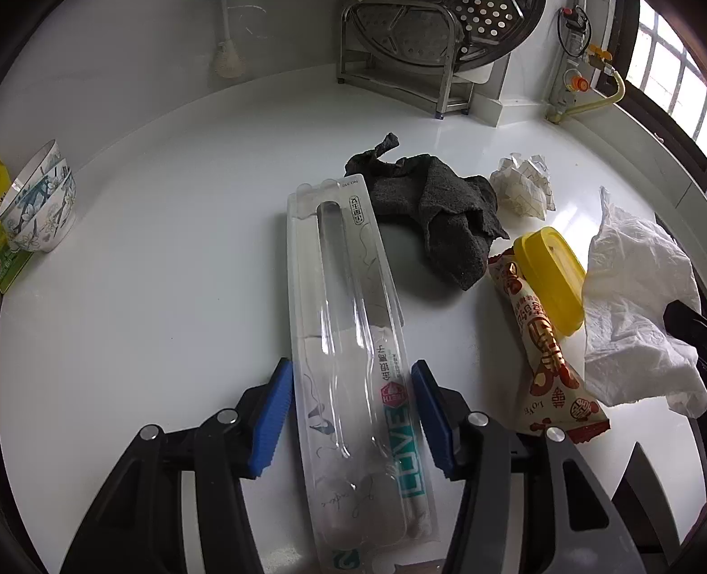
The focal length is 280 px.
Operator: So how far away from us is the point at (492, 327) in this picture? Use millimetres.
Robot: 142
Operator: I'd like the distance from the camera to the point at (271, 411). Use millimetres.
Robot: 85
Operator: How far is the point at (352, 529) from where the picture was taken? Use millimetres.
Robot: 83
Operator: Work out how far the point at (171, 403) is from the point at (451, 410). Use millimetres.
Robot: 132
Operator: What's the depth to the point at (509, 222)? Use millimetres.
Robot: 194
